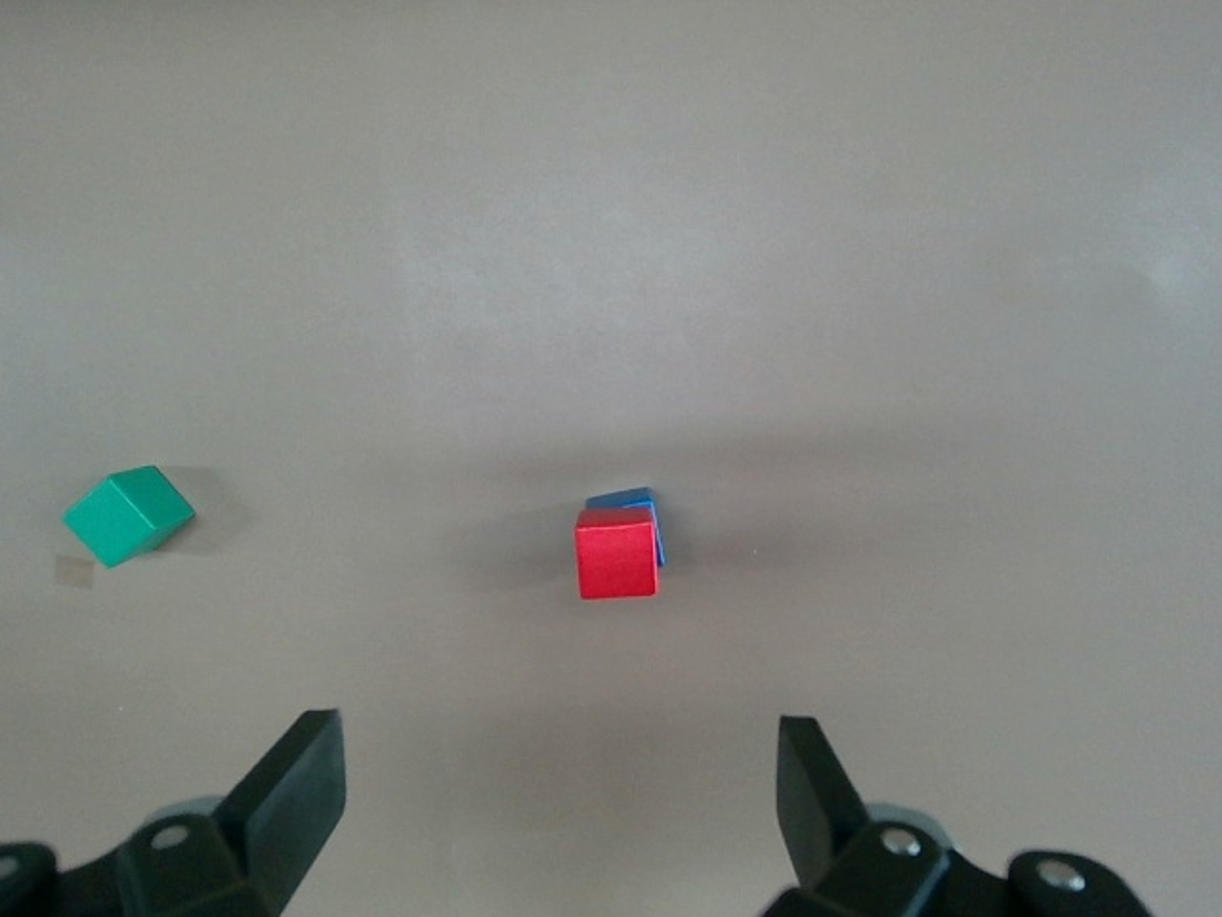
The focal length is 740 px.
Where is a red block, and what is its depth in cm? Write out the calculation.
Location: (617, 554)
Edge pixels: (614, 508), (618, 597)
Size in the image = √((618 − 614)² + (597 − 508)²) = 89 px
Actual size ≈ 5.8 cm
Distance from the camera = focal length × actual size / size in the image = 740 × 5.8 / 89 = 48.2 cm
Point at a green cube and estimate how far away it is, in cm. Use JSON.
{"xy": [134, 511], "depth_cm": 51.0}
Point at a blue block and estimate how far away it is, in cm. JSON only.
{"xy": [638, 497], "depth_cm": 52.5}
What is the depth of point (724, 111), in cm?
51.5
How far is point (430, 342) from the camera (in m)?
0.541
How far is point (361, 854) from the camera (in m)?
0.604
